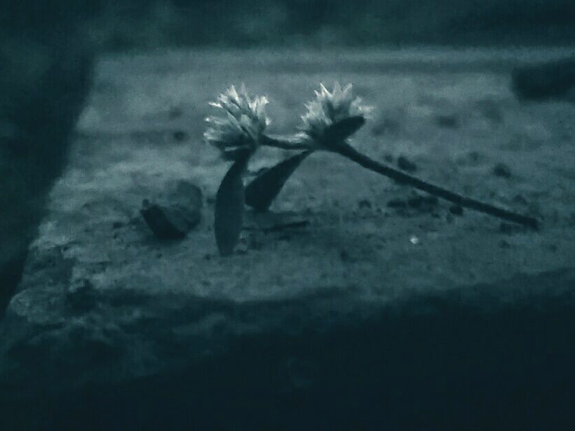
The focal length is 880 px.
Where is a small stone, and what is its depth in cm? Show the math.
Location: (174, 210)
Opposite edges: (151, 229), (200, 190)
Span in pixels = sqrt((200 - 151)**2 + (229 - 190)**2) = 63 px
Physical span ~ 1.2 cm
Depth = focal length * physical span / span in pixels = 880 * 1.2 / 63 = 16.8 cm
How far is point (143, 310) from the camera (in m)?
0.14
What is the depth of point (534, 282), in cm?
14.3
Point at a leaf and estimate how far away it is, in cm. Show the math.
Location: (230, 208)
Opposite edges: (222, 255), (237, 160)
Span in pixels = sqrt((237 - 222)**2 + (255 - 160)**2) = 96 px
Physical span ~ 1.6 cm
Depth = focal length * physical span / span in pixels = 880 * 1.6 / 96 = 14.7 cm
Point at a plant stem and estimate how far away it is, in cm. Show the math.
Location: (431, 188)
Opposite edges: (333, 149), (537, 229)
Span in pixels = sqrt((537 - 333)**2 + (229 - 149)**2) = 219 px
Physical span ~ 3.9 cm
Depth = focal length * physical span / span in pixels = 880 * 3.9 / 219 = 15.7 cm
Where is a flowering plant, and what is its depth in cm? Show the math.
Location: (311, 139)
Opposite edges: (205, 136), (537, 222)
Span in pixels = sqrt((537 - 205)**2 + (222 - 136)**2) = 343 px
Physical span ~ 6.0 cm
Depth = focal length * physical span / span in pixels = 880 * 6.0 / 343 = 15.4 cm
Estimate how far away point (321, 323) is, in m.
0.14
